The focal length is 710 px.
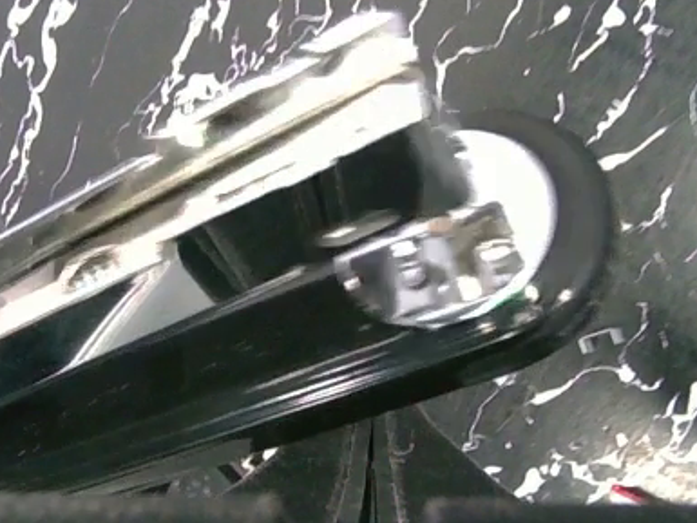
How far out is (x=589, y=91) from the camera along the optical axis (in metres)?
0.283

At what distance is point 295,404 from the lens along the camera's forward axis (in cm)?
9.9

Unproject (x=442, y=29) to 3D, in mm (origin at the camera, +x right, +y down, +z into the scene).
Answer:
(42, -104, 320)

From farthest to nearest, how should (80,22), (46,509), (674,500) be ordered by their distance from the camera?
(80,22), (674,500), (46,509)

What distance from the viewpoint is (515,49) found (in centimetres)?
30.1

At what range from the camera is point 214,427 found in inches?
4.15

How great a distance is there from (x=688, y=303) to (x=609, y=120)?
0.255ft

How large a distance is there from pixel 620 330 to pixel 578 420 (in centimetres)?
4.0

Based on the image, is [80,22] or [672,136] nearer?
[672,136]

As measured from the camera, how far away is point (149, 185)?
0.304ft

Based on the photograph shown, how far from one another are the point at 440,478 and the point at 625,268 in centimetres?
21.1

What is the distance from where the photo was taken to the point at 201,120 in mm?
89

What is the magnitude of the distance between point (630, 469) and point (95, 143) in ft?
1.154

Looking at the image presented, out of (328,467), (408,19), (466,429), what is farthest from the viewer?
(408,19)

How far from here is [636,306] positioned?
26.8cm

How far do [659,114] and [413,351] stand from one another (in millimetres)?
220

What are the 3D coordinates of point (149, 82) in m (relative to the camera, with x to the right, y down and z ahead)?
(-0.115, -0.103, 0.419)

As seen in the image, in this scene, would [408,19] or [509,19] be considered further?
[408,19]

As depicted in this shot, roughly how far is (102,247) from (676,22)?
24.8cm

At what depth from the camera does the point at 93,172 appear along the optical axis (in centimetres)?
44.1

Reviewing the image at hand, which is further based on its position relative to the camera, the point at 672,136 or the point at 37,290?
the point at 672,136

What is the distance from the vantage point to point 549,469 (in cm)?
28.1

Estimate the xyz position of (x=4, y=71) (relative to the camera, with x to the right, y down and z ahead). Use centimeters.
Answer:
(-23.4, -12.9, 49.7)
